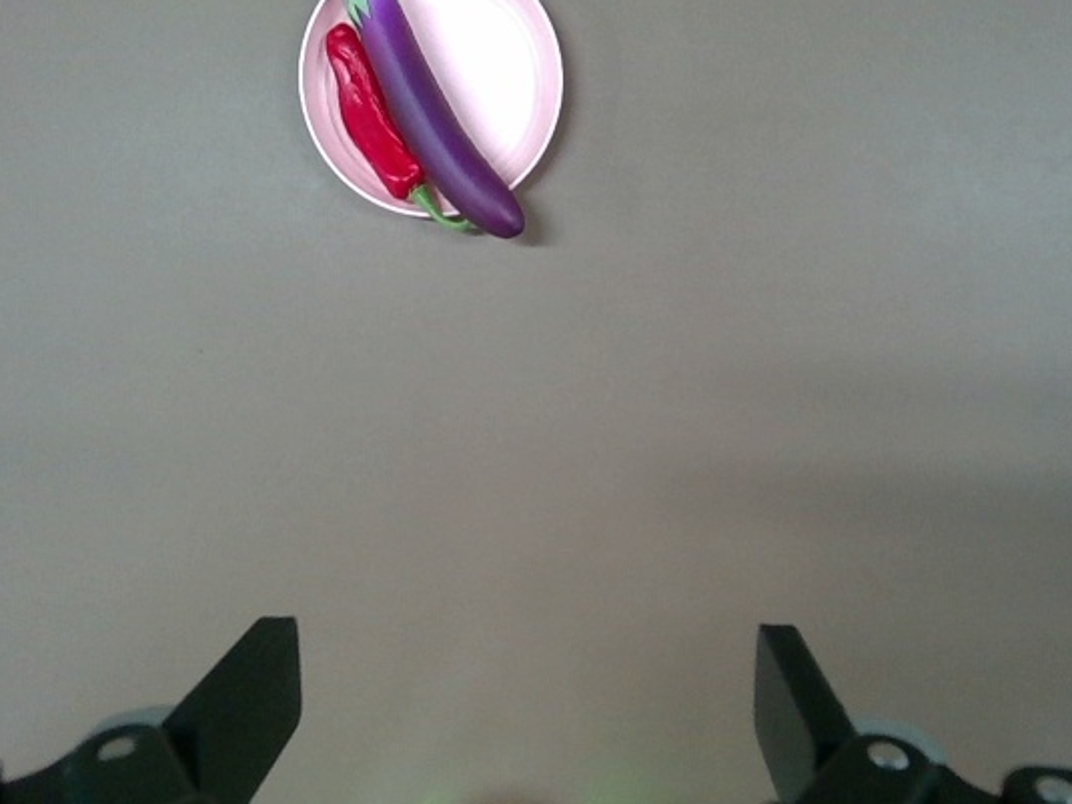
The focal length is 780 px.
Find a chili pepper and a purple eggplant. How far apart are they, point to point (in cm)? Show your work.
Chili pepper: at (363, 111), depth ≈ 57.0 cm
Purple eggplant: at (425, 121), depth ≈ 54.7 cm
Difference in the image plane ≈ 5.3 cm
Depth difference = 57.0 - 54.7 = 2.3 cm
Straight-line distance = √(difference in the image plane² + depth difference²) = √(5.3² + 2.3²) = 5.8 cm
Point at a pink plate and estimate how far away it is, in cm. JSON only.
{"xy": [483, 31], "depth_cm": 58.5}
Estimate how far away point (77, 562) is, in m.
0.671
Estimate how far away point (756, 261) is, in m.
0.613
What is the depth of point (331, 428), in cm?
64.5
